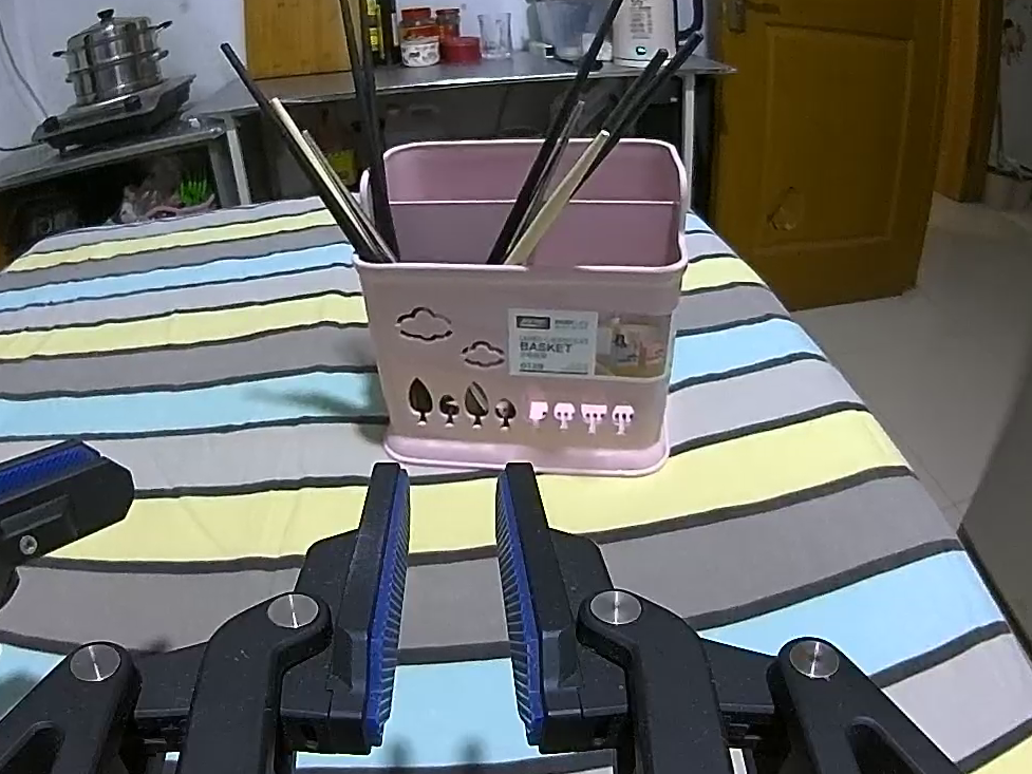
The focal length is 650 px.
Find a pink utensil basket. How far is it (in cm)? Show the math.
Pixel: (542, 362)
Endpoints: (366, 302), (676, 308)
Size in the image = √((676 - 366)² + (308 - 302)²) = 310 px
True size ≈ 13.6 cm
Depth = focal length · true size / size in the image = 650 · 13.6 / 310 = 28.5 cm
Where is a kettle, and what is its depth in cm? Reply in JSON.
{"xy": [648, 29], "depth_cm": 122.6}
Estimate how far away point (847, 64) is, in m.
1.368
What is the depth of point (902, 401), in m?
1.324
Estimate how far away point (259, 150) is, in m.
1.488
